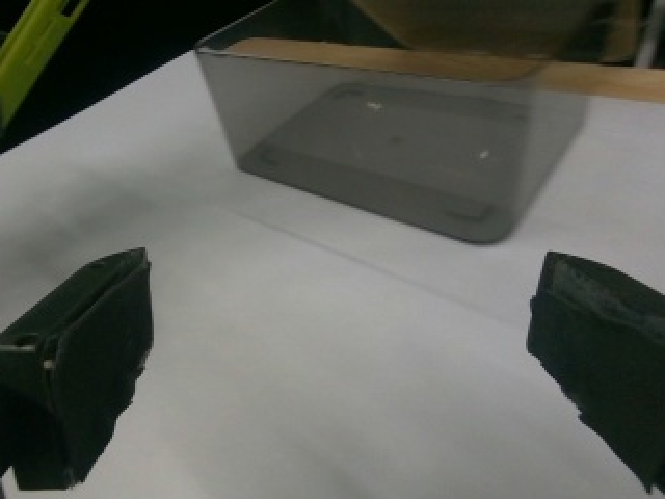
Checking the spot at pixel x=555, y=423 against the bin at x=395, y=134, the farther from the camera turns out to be the bin at x=395, y=134.
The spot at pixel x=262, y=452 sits 0.195 meters from the camera.
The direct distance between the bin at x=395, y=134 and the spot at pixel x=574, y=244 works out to 0.114 meters.
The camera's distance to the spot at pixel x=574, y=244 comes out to 0.256 meters.
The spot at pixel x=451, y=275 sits 0.253 meters from the camera.
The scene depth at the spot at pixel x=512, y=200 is 0.247 meters.
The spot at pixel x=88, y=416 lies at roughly 0.066 meters from the camera.
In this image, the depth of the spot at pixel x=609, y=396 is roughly 0.075 meters.
